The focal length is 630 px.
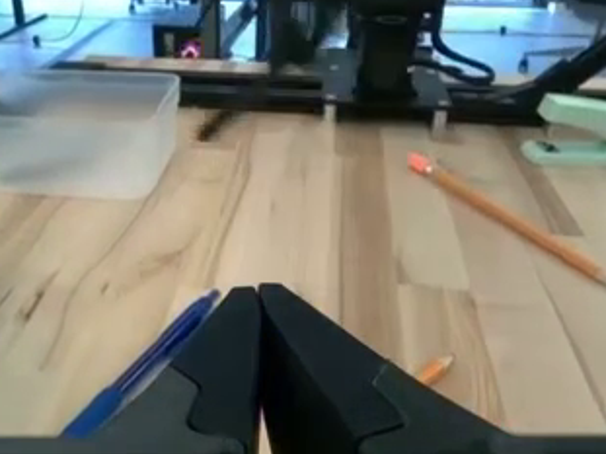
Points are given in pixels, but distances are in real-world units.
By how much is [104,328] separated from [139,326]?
0.064 ft

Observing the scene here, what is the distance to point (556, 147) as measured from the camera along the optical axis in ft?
1.94

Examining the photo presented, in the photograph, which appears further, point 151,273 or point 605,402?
point 151,273

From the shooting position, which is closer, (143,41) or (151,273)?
(151,273)

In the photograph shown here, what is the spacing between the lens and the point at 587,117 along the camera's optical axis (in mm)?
572

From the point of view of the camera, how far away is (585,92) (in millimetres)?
702

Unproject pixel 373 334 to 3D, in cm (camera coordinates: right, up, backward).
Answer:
(3.6, -5.9, -36.0)

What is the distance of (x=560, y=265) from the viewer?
440 millimetres

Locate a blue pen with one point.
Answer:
(151, 363)

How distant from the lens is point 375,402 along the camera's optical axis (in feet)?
0.22

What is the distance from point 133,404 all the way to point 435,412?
0.03 meters

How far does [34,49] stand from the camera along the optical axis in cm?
334.6

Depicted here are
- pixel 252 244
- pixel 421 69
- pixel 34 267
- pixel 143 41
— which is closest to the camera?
pixel 34 267

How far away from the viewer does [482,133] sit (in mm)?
636

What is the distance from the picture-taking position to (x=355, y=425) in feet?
0.21

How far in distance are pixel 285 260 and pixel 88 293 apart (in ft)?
0.42

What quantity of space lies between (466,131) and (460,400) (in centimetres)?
37.1

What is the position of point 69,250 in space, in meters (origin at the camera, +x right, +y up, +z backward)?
(-0.157, -0.016, -0.406)
